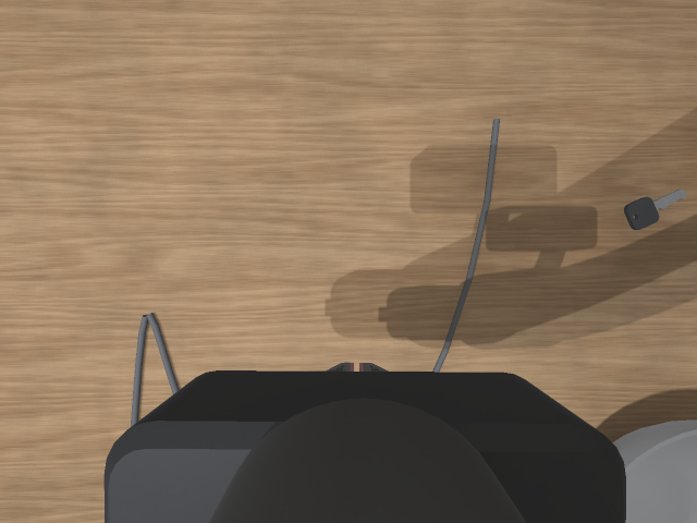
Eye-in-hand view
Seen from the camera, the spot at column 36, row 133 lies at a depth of 24.2 centimetres.
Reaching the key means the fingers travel 22.8 centimetres to the right, 8.8 centimetres up and 10.6 centimetres forward.
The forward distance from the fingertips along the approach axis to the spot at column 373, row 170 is 10.3 centimetres.
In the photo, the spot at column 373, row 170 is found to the right of the gripper.
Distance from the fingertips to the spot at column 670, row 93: 32.1 centimetres.
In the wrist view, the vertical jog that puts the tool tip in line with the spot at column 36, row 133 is 14.5 centimetres up.
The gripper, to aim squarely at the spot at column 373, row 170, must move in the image up.
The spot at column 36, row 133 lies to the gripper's left.
